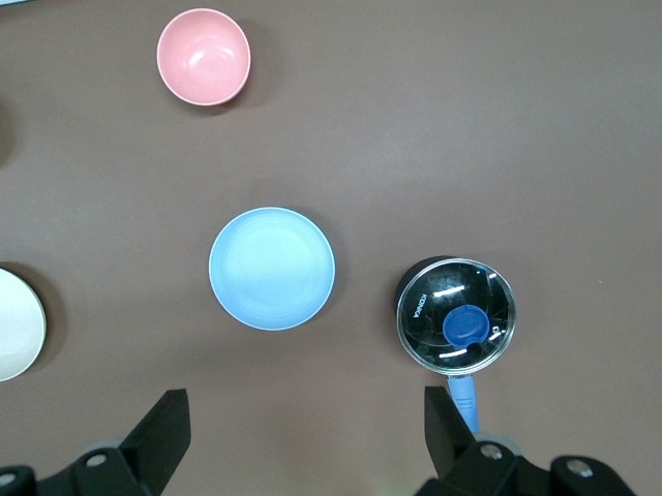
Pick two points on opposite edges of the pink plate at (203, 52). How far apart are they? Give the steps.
Actual size: about 13.5 cm
Opposite edges: (157, 56), (249, 56)
Size in pixels = 249 - 157 = 92 px
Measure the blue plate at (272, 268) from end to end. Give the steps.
Actual size: about 19.9 cm
Opposite edges: (209, 269), (334, 269)
Size in pixels = 334 - 209 = 125 px
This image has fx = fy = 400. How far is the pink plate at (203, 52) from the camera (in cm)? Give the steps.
Depth = focal length * actual size / size in pixels = 400 * 13.5 / 92 = 58.7 cm
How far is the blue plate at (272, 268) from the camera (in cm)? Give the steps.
Depth = focal length * actual size / size in pixels = 400 * 19.9 / 125 = 63.7 cm
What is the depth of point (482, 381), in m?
0.672
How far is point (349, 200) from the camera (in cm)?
64.3
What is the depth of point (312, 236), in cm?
64.0
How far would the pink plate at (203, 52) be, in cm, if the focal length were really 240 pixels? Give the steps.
Depth = focal length * actual size / size in pixels = 240 * 13.5 / 92 = 35.2 cm
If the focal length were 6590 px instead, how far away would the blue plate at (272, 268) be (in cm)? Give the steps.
Depth = focal length * actual size / size in pixels = 6590 * 19.9 / 125 = 1049.1 cm
